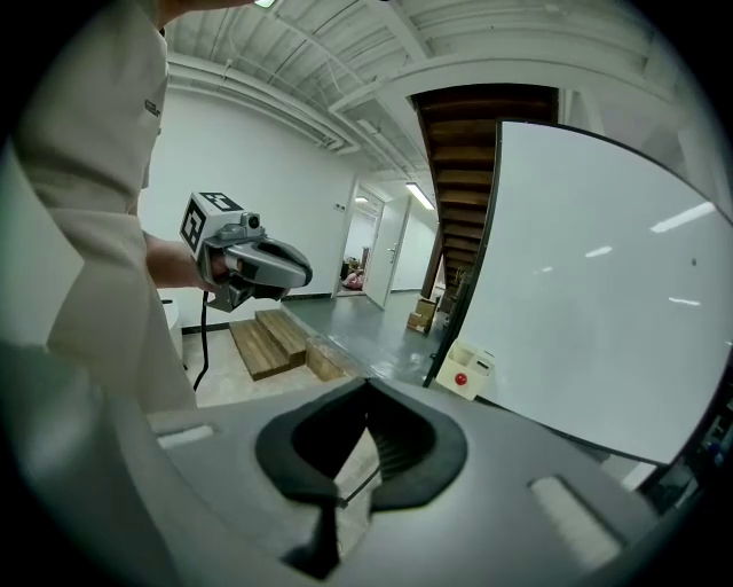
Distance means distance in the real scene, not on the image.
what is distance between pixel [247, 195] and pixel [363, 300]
236 cm
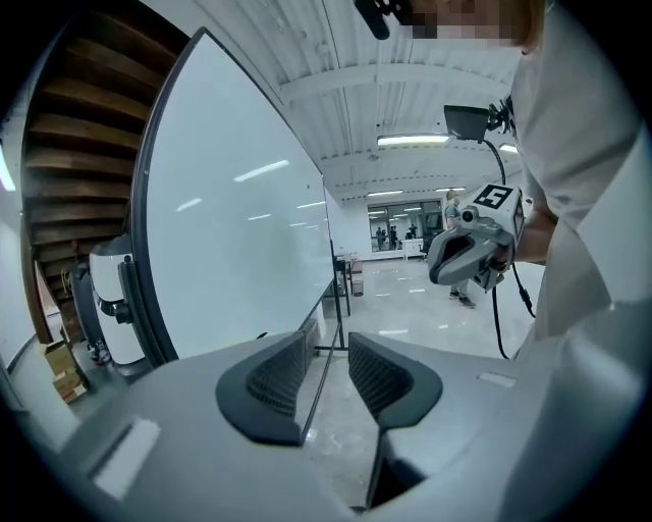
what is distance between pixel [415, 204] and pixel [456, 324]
366 cm
